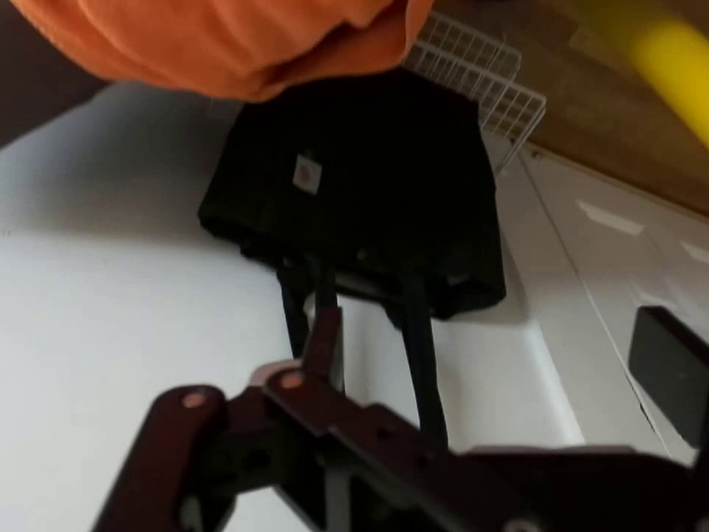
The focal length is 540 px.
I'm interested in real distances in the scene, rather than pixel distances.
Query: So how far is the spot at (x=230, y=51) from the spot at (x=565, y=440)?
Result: 61.5 centimetres.
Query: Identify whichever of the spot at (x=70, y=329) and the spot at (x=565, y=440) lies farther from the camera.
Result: The spot at (x=565, y=440).
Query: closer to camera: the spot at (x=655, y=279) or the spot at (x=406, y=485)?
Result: The spot at (x=406, y=485).
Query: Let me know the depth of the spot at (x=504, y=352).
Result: 77.4 centimetres.
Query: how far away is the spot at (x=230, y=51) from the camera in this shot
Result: 40.8 centimetres.
